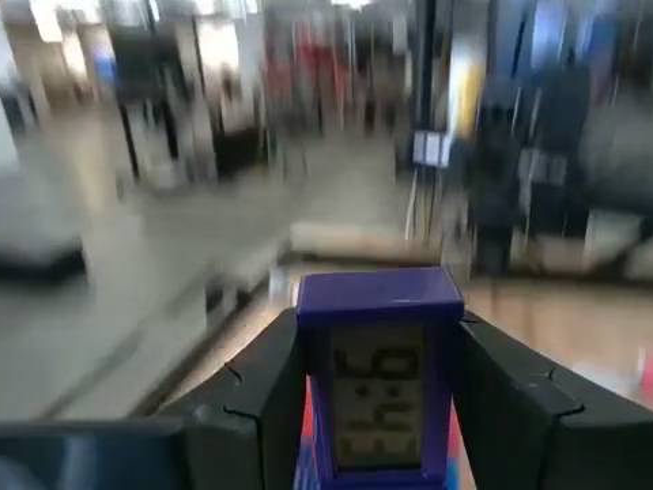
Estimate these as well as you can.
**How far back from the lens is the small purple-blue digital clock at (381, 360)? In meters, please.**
0.09m

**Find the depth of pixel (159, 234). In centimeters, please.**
312cm

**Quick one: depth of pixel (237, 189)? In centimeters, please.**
398cm

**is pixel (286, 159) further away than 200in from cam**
no

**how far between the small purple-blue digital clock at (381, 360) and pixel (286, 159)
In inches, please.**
166in

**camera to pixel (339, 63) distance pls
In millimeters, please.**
3905mm

